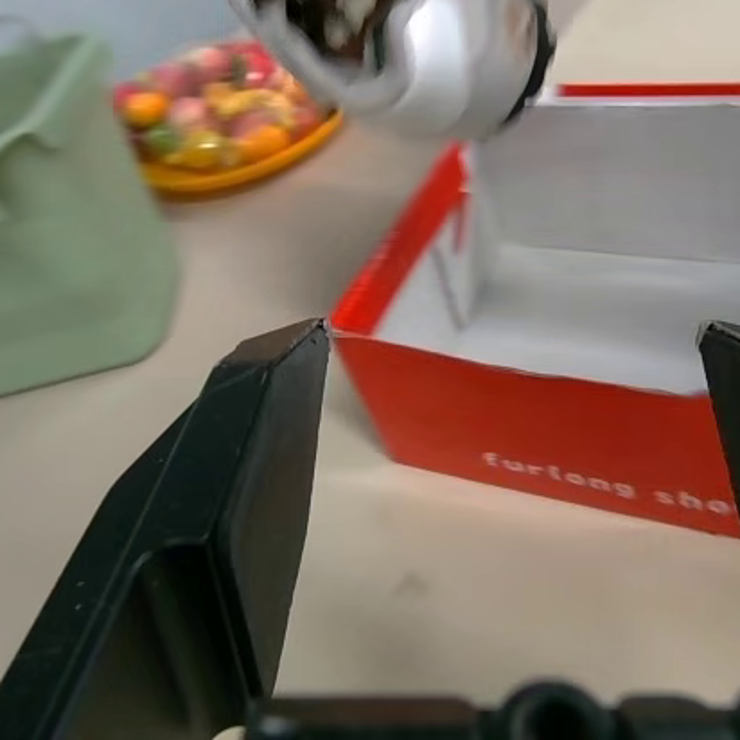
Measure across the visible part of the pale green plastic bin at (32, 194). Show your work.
Actual span: about 19.4 cm
Opposite edges: (32, 27), (32, 388)
Span in the image = 388 - 27 = 361 px
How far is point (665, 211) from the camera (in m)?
0.32
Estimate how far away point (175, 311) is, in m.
0.41
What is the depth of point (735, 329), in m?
0.10
